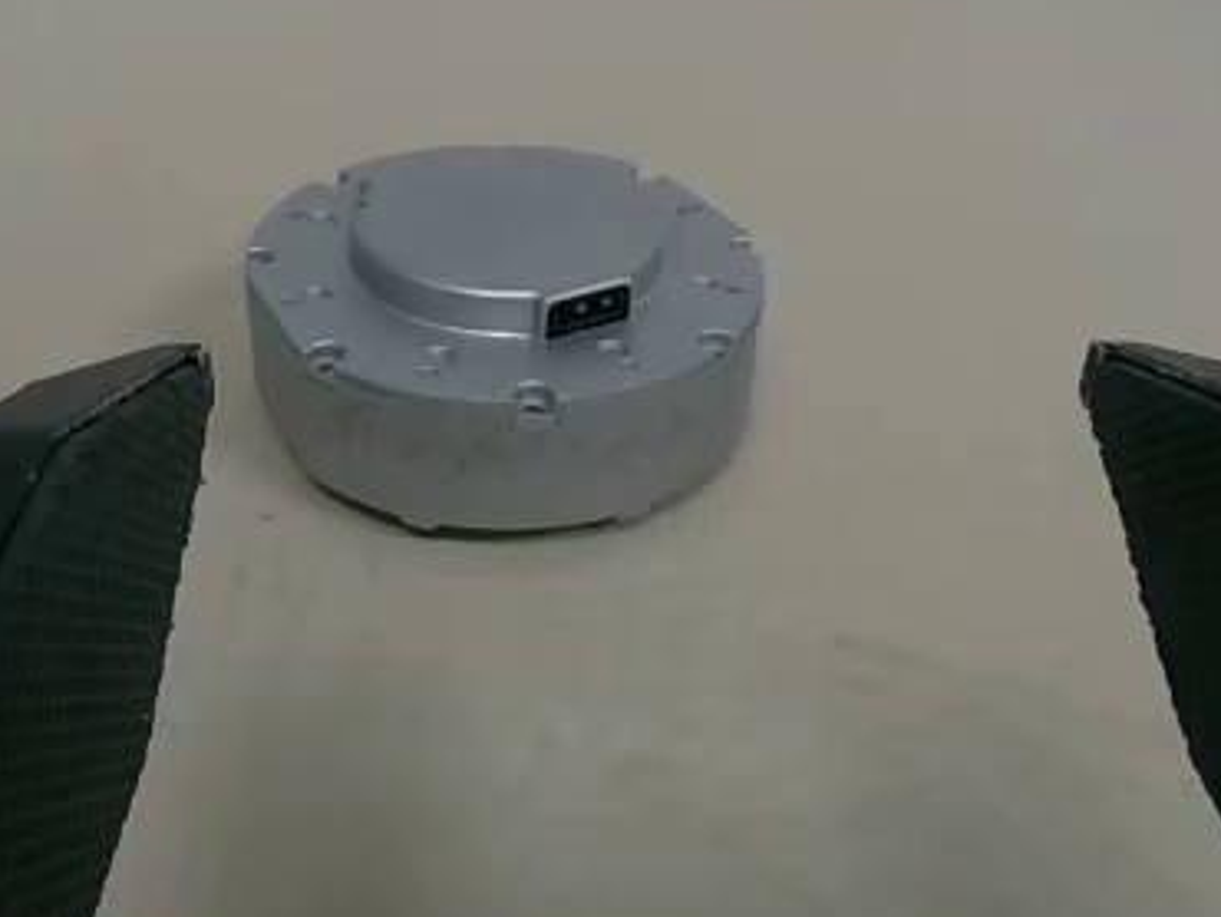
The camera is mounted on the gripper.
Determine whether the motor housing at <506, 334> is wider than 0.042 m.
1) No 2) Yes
2
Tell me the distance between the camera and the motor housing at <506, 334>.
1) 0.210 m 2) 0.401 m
1
